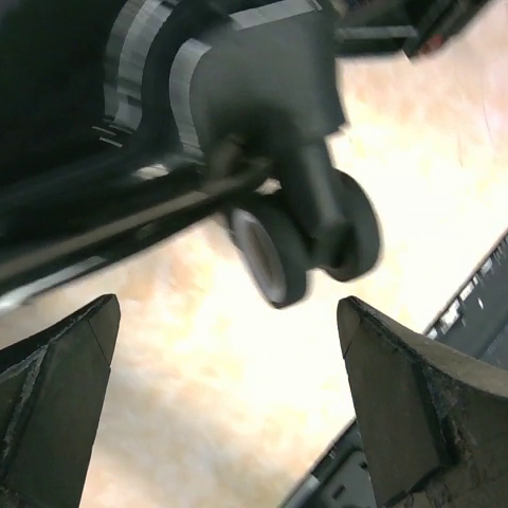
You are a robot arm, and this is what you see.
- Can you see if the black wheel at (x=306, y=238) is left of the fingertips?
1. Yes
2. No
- 2
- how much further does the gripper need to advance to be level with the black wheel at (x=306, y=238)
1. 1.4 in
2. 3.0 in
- 1
